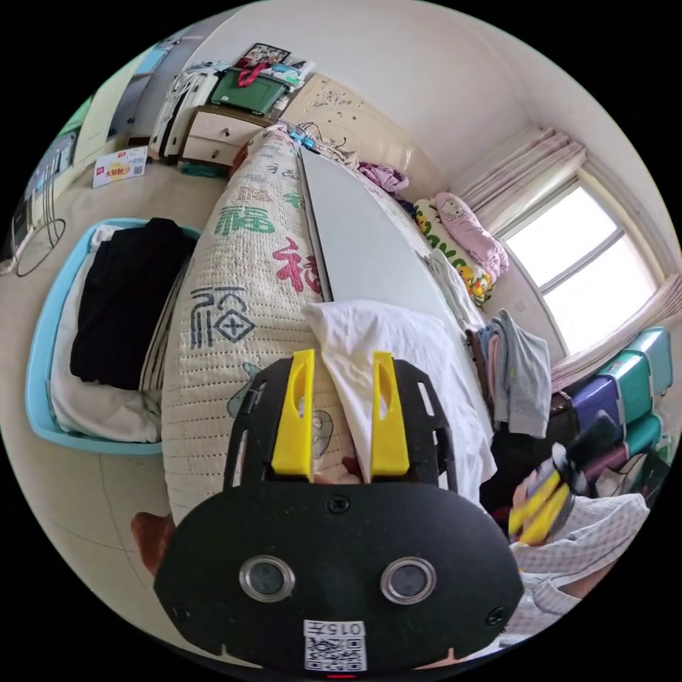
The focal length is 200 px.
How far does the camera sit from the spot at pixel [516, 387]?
roughly 507 mm
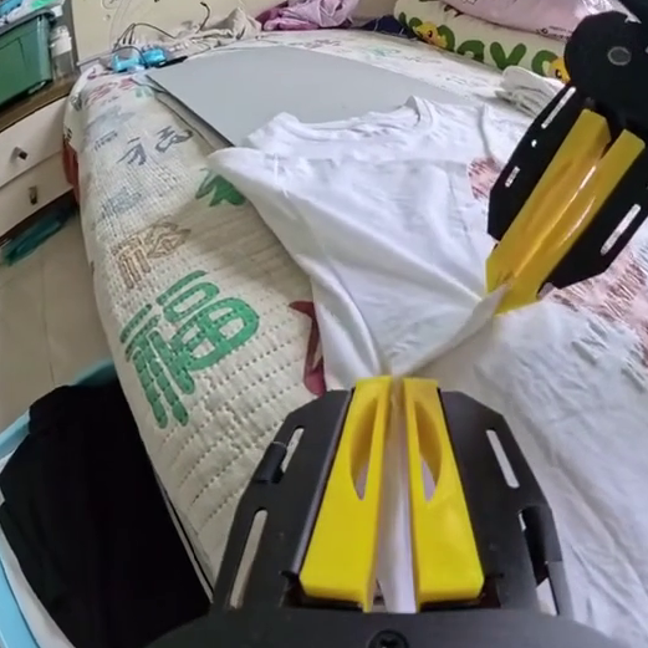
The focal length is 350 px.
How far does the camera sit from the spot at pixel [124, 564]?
roughly 299 mm
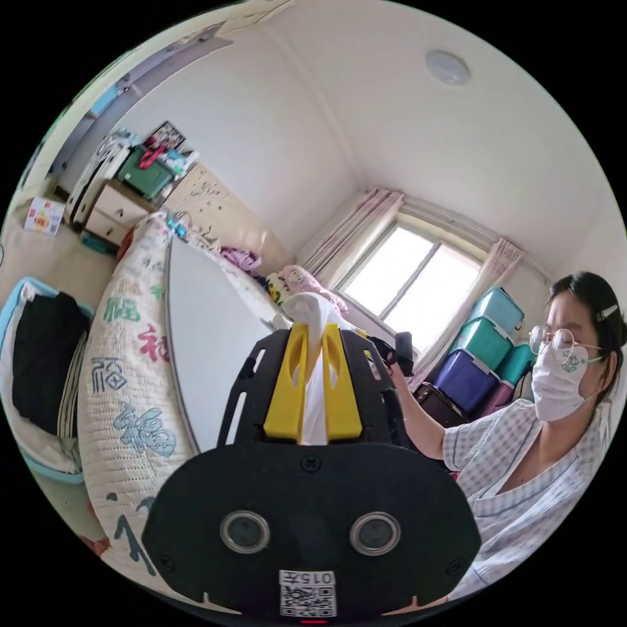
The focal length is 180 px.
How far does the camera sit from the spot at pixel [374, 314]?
roughly 2407 mm
